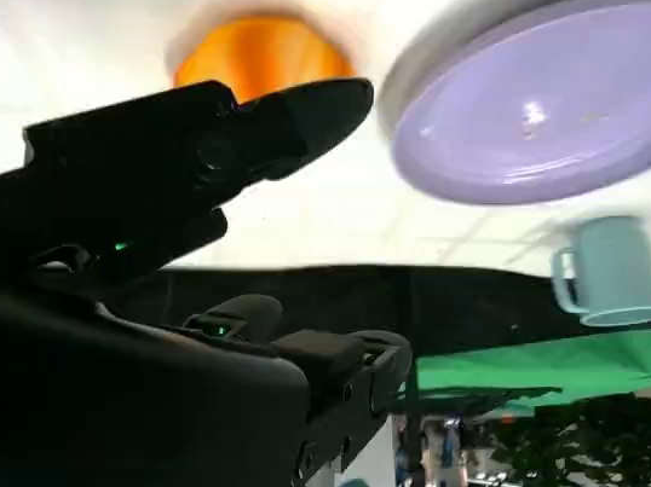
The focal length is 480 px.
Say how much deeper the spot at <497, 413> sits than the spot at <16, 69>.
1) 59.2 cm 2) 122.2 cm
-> 2
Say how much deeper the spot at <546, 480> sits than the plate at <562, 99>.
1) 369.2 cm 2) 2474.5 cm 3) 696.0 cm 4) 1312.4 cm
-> 1
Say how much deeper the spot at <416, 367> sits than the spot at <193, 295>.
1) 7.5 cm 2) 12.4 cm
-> 2
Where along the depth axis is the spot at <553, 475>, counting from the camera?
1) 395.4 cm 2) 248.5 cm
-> 1
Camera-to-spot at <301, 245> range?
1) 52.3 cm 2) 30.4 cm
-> 1
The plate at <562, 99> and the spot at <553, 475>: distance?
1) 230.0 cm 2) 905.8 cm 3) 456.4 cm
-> 3
